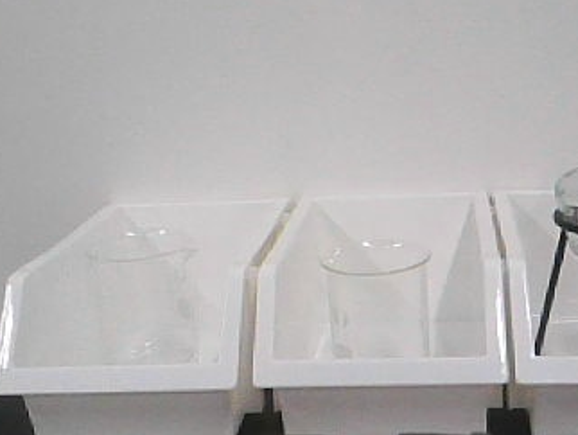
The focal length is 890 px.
the spot at pixel (x=297, y=72) depth:
0.708 m
measured depth of the spot at pixel (x=253, y=198):
0.742 m
camera-nearest of the spot at pixel (x=103, y=218) and the spot at pixel (x=460, y=396):
The spot at pixel (x=460, y=396)
